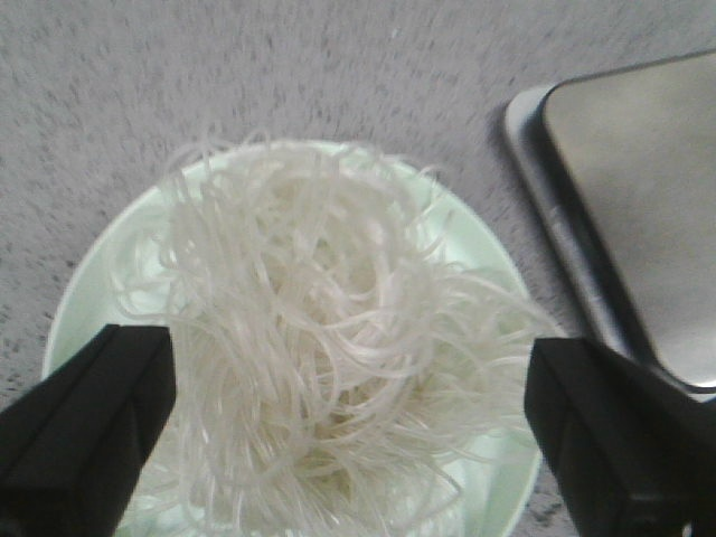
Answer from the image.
Which of the spot at x=84, y=515 or the spot at x=93, y=44 is the shorter distance from the camera? Answer in JSON.

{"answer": "spot at x=84, y=515"}

Please tell me the depth of the spot at x=344, y=131 as seen from the camera. Use centimetres. Answer in JSON.

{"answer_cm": 25}

Depth of the spot at x=608, y=186 from the viewer? Use centimetres. Answer in JSON.

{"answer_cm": 22}

How far away from the viewer does the spot at x=552, y=288 sit? Use centimetres. Answer in JSON.

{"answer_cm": 24}

Where along the depth axis is the spot at x=672, y=162, counting from the camera? Use centimetres. Answer in JSON.

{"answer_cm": 23}

Can you estimate how far the spot at x=672, y=162 is from the spot at x=84, y=515? Use centimetres. Answer in JSON.

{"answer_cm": 24}

